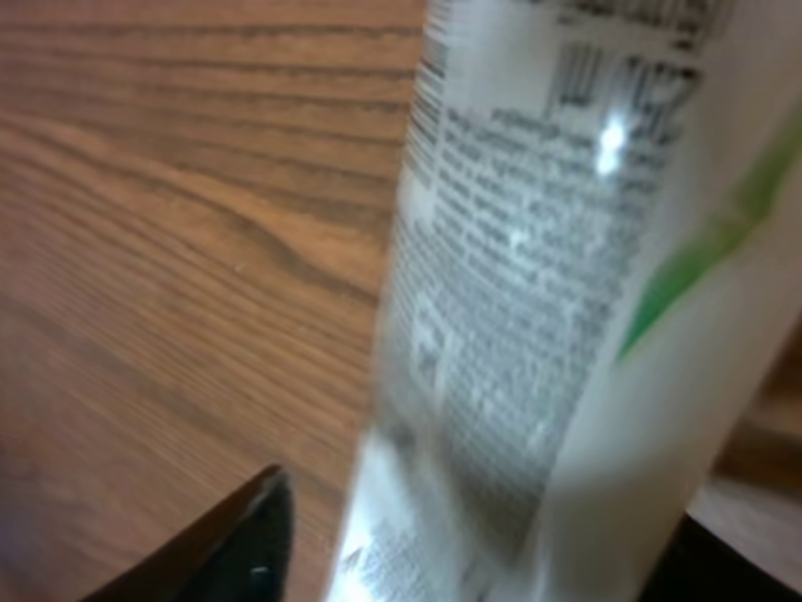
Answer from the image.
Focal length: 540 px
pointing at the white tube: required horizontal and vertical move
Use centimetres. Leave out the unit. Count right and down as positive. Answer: [3.0, -6.0]
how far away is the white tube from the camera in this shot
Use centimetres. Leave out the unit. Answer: 7.5
